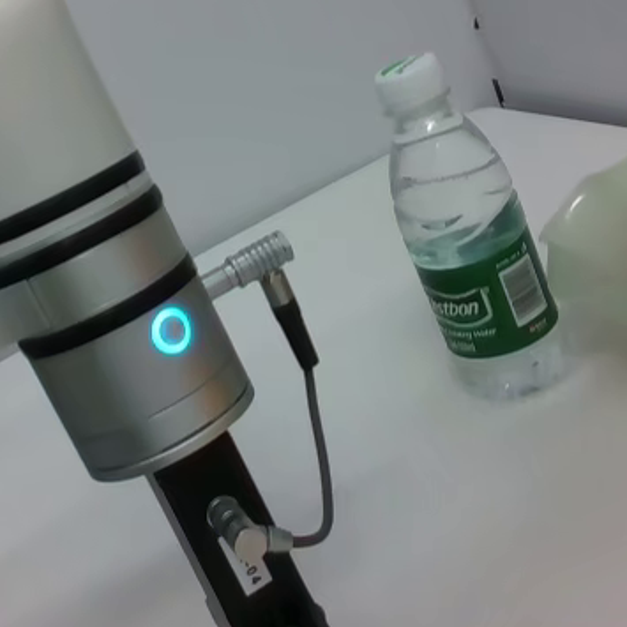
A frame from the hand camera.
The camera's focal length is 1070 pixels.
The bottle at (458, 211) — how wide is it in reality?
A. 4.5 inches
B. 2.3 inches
B. 2.3 inches
